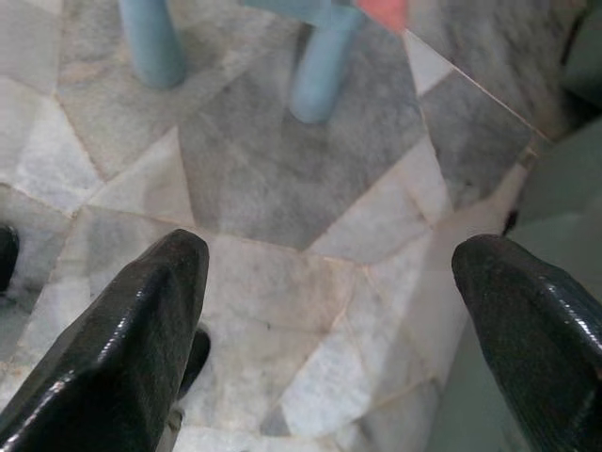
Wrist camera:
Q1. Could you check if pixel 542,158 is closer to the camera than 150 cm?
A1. yes

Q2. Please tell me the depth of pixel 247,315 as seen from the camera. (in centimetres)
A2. 66.3 cm

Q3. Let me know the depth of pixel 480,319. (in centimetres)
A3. 9.0 cm

